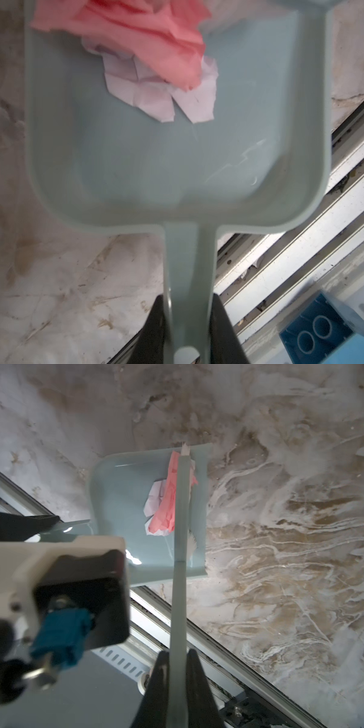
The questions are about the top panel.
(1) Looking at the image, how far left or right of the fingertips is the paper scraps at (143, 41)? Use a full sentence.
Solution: The arm's lateral step to align the jaws with the paper scraps at (143, 41) is 1.3 centimeters left.
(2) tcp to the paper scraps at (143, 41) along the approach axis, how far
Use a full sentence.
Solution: Along the tool axis, the paper scraps at (143, 41) sits beyond the tool tip by 2.6 centimeters.
